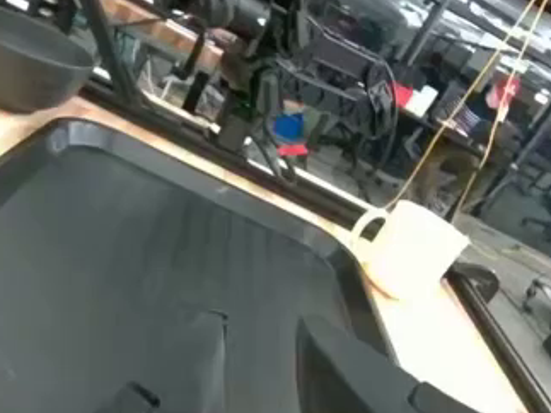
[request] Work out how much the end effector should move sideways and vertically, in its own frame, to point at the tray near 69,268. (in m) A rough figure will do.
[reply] 0.11 to the left, 0.09 down
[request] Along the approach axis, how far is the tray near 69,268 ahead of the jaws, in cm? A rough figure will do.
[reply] 26
